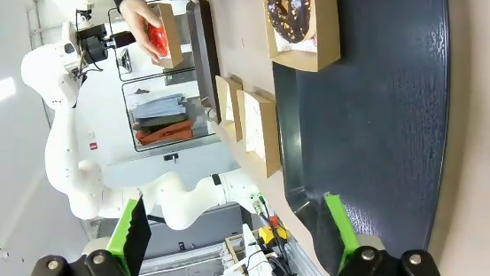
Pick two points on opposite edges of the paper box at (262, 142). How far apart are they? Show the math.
Physical span ≈ 14.8 cm
Edge pixels: (255, 94), (267, 176)
Span in pixels = √((267 - 255)² + (176 - 94)²) = 83 px
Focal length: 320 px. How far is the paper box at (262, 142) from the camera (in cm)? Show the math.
Depth = focal length · physical span / span in pixels = 320 · 14.8 / 83 = 57.1 cm
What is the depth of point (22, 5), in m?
3.324
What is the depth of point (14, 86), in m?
2.957
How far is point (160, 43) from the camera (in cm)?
66.8
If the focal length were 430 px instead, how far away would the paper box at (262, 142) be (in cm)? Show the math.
Depth = focal length · physical span / span in pixels = 430 · 14.8 / 83 = 76.7 cm
